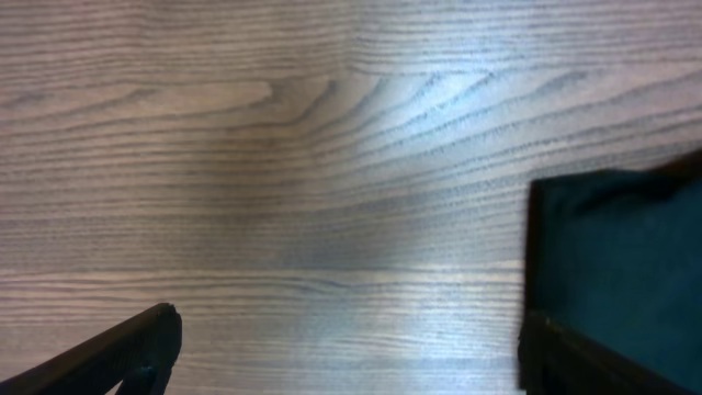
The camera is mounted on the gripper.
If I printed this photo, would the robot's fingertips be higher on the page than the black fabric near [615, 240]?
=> No.
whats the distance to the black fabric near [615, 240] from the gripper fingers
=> Measured from the fingertips, the black fabric is 213 millimeters away.
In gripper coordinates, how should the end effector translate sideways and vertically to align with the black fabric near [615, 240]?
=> In the end effector's frame, pointing the fingers straight at the black fabric near [615, 240] calls for a shift of 168 millimeters to the right and 51 millimeters down.
